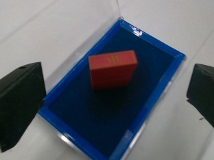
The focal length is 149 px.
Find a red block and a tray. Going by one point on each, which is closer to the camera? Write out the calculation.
Red block: at (112, 68), depth ≈ 10.5 cm
Tray: at (152, 100), depth ≈ 13.3 cm
Depths: 10.5 < 13.3
Answer: red block
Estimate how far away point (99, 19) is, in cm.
19.1
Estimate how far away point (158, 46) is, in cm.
15.7
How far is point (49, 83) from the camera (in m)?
0.15
